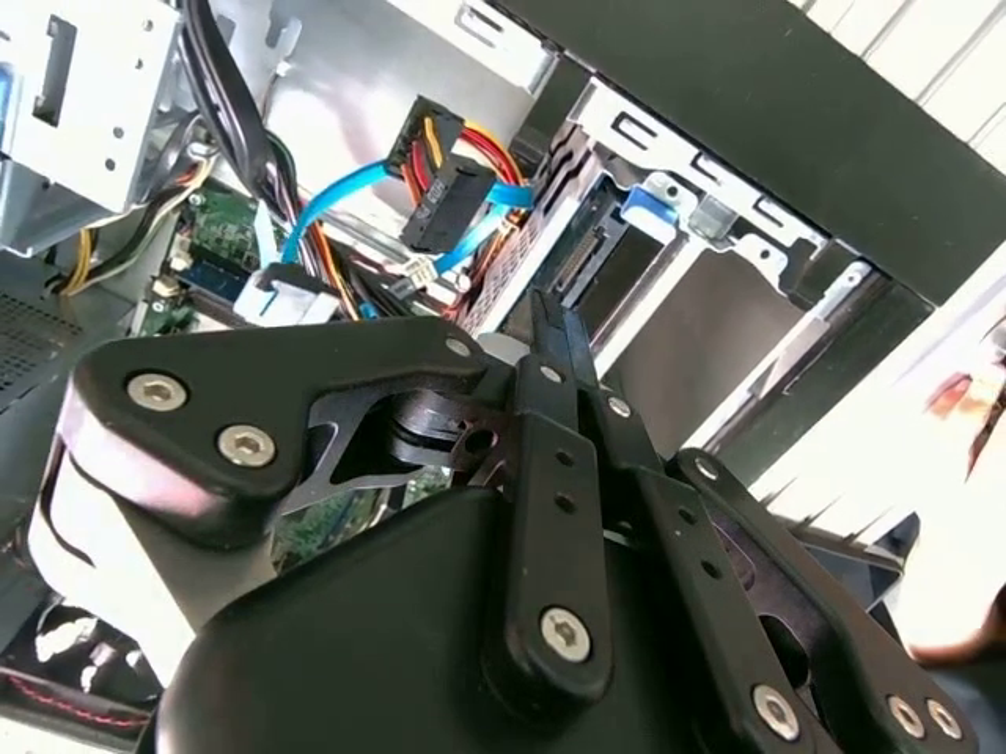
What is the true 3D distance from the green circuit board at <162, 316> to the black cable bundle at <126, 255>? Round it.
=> 0.04 m
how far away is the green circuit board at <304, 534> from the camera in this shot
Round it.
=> 0.45 m
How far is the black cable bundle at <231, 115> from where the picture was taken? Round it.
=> 0.20 m
